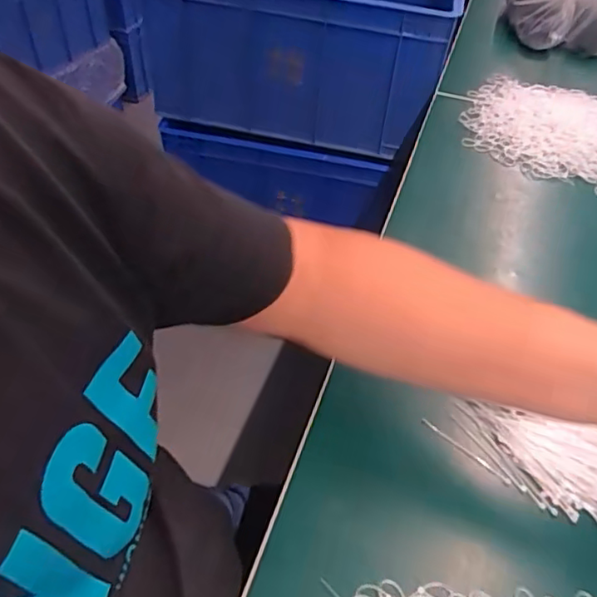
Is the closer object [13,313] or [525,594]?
[13,313]

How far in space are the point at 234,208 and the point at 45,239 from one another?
14.4 cm

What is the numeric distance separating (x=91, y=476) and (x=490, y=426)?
1.055 ft

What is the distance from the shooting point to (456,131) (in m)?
0.785

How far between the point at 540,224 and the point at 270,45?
54.9 cm

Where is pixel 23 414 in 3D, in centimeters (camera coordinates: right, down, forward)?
(-10.6, 4.4, 23.0)

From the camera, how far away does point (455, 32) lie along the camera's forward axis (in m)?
0.814

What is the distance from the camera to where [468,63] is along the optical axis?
107.6 centimetres

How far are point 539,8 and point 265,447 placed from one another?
0.922m

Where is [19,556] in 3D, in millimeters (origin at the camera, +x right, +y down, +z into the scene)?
(-104, 95, 229)

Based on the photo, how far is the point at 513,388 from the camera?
358 millimetres

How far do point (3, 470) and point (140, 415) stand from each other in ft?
0.289

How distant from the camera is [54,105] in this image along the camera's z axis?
243mm

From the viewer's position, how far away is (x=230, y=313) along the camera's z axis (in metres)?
0.356

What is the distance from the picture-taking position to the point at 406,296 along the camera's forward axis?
14.70 inches

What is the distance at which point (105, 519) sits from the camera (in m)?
0.279

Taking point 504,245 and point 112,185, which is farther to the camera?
point 504,245

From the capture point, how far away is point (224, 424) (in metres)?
1.064

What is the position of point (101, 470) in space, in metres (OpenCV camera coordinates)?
(-0.091, 0.078, 0.277)

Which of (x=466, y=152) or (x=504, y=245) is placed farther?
(x=466, y=152)

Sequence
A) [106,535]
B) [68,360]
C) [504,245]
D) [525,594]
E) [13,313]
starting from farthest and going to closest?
[504,245]
[525,594]
[106,535]
[68,360]
[13,313]

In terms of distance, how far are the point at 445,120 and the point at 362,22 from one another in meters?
0.208

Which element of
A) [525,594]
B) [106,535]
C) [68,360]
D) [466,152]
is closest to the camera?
[68,360]
